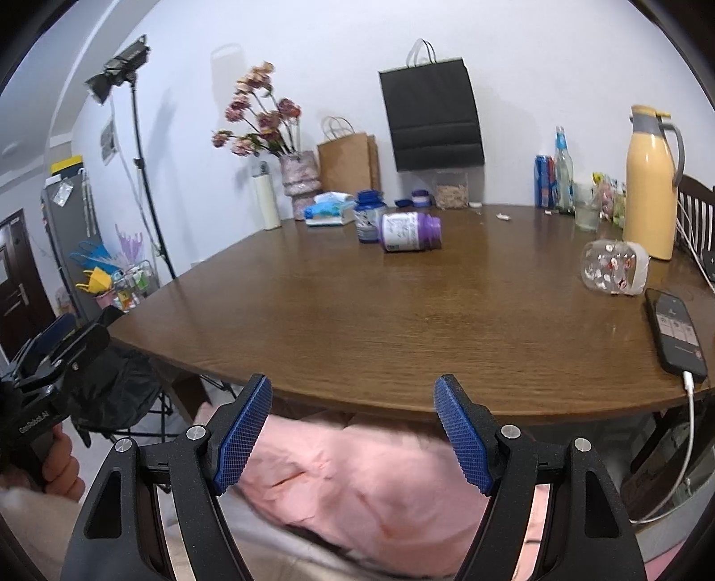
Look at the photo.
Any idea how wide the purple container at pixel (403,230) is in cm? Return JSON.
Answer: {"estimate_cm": 6.2}
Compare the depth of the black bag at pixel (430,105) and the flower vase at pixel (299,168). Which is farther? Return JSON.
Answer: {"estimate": "flower vase"}
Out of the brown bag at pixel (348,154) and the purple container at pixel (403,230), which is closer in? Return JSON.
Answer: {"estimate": "purple container"}
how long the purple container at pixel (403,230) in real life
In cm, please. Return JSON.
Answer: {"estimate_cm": 9.9}
